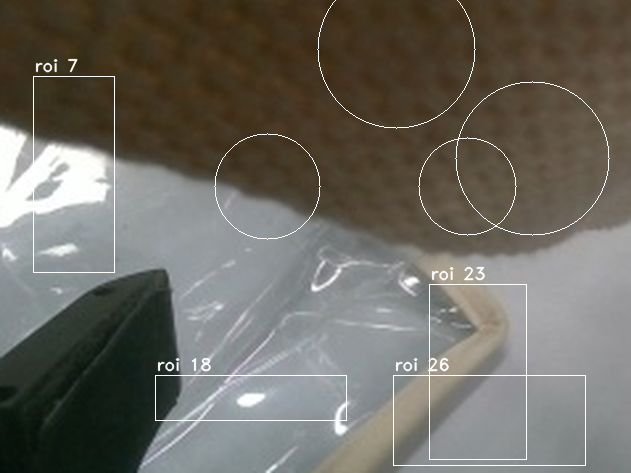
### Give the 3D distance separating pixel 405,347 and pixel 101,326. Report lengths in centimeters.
10.8cm

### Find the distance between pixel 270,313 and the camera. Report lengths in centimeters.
17.5cm

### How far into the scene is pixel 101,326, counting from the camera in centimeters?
7.7cm

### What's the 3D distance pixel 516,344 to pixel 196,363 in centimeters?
9.8cm

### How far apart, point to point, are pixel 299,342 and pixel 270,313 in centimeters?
1.3cm

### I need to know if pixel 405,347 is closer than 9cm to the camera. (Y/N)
N

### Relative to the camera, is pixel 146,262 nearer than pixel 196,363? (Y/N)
N

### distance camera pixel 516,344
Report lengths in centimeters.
17.8cm

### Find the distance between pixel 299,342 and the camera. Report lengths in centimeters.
16.8cm

